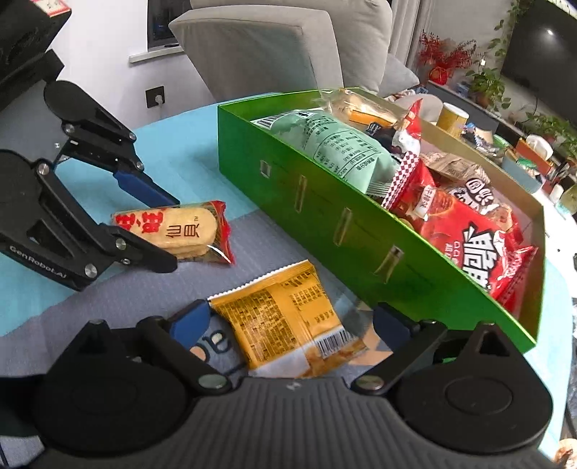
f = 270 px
Distance to the spot at (171, 255) exceeds distance to the spot at (223, 366) by how much in cm? No need to be exact.

approximately 3 cm

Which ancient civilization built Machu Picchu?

Machu Picchu was built by the Inca in the 15th century.

Which object, the spot at (393, 336) or the flat orange foil packet located at (284, 318), has more distance to the camera?

the flat orange foil packet located at (284, 318)

Depth difference? the spot at (277, 209) vs. the spot at (373, 266). [cm] No need to be exact.

approximately 5 cm

At what distance from the camera does the spot at (158, 261) appear in cm? No need to be exact.

approximately 15 cm

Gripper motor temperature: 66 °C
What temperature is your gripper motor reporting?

66 °C

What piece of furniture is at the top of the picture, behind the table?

It is a grey upholstered armchair or sofa.

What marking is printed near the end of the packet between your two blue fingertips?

A barcode

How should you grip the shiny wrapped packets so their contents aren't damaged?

Gently, without squeezing hard

